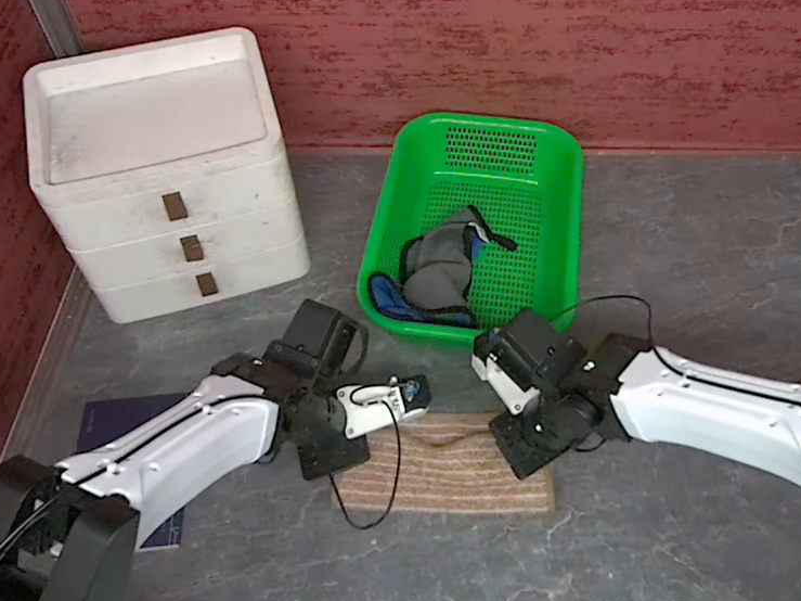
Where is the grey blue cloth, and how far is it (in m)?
(437, 267), 1.007 m
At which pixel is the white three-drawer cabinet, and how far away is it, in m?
(164, 164), 0.880 m
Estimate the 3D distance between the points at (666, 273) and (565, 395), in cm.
47.9
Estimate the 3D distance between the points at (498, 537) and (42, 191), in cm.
62.6
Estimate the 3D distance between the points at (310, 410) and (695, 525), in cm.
46.8
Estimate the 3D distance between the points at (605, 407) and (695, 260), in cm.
53.1
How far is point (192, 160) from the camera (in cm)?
88.3
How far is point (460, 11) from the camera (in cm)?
106.9
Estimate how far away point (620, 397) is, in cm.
62.0
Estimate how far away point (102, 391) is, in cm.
97.6
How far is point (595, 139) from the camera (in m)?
1.264
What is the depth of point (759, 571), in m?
0.844
